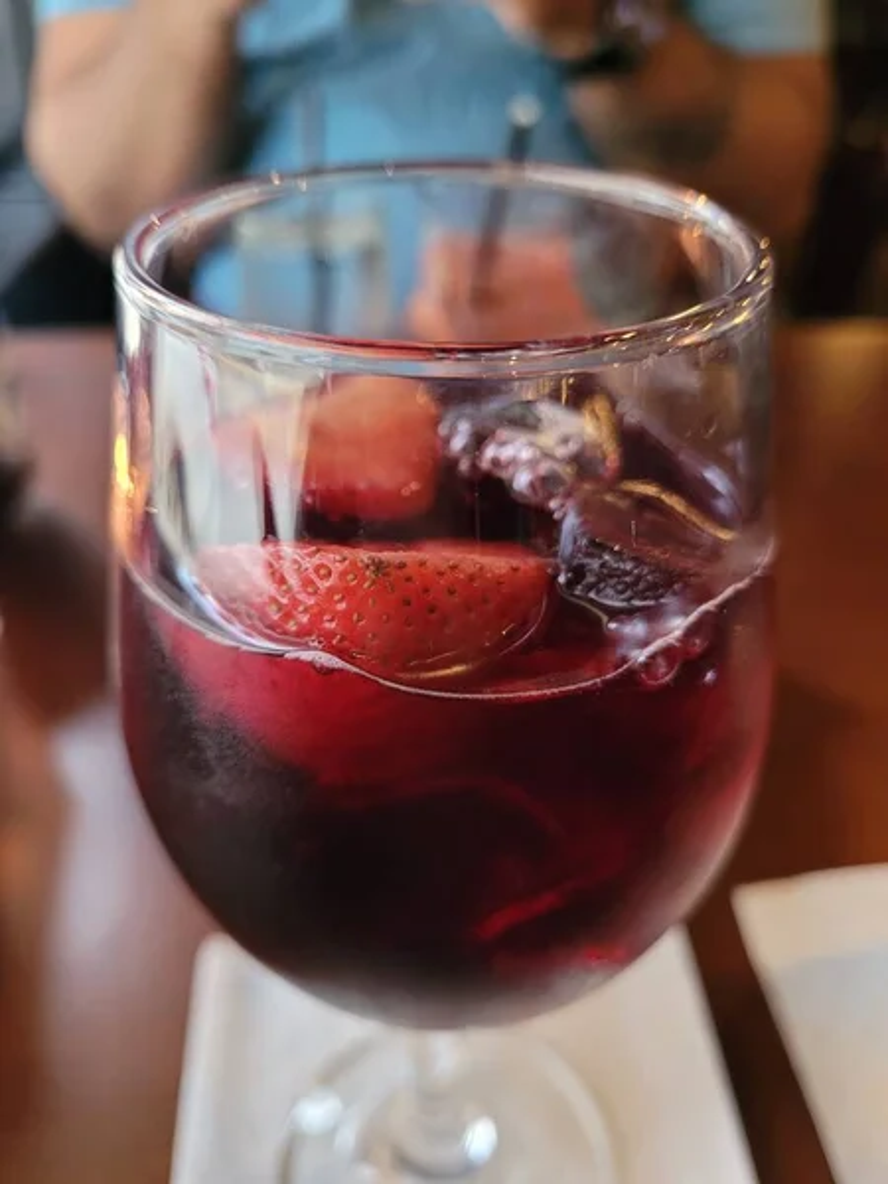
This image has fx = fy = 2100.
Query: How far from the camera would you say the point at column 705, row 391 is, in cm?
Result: 26.2
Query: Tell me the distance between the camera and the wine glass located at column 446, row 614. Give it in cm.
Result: 25.2
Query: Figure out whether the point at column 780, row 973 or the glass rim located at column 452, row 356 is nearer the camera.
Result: glass rim located at column 452, row 356
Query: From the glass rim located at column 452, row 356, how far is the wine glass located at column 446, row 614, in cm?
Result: 3.3
